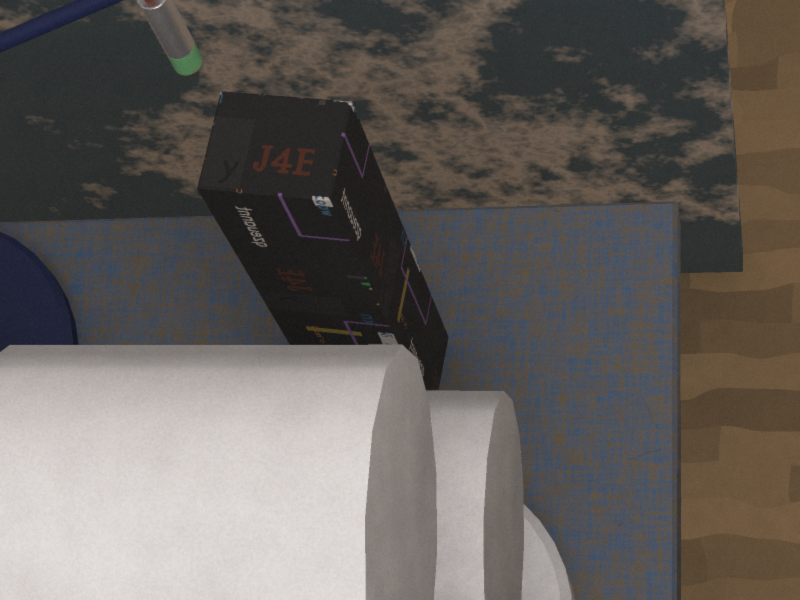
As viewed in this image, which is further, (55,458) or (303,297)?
(303,297)

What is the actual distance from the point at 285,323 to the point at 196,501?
0.31 m

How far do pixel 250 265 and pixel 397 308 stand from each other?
0.07 m

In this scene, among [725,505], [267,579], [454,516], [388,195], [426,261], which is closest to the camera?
[267,579]

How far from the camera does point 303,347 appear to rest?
0.52 m

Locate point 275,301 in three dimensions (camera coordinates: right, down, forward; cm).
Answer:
(-4.6, 0.1, 77.4)

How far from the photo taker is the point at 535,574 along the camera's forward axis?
794 mm

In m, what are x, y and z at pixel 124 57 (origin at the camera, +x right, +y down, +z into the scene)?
(-0.182, -0.160, 1.381)

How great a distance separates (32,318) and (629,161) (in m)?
0.67

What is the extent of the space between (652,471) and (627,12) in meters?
0.52

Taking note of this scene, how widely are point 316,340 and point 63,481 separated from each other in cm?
31.9

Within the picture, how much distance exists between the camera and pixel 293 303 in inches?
30.41

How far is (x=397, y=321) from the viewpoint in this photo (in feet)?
2.58

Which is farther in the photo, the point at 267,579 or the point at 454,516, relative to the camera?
the point at 454,516

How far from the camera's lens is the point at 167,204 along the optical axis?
1584 mm

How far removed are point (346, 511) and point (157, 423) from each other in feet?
0.17

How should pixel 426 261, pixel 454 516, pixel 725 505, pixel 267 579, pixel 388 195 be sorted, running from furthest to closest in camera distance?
pixel 725 505 > pixel 426 261 > pixel 388 195 > pixel 454 516 > pixel 267 579

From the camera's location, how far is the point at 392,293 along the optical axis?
77.5cm

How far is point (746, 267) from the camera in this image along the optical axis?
1642 millimetres

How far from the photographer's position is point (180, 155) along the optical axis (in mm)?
1508

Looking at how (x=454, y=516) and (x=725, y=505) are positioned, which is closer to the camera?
(x=454, y=516)

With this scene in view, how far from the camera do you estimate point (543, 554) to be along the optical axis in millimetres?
797

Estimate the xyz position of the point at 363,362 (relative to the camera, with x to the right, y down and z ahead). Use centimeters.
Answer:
(-0.9, 1.5, 50.4)
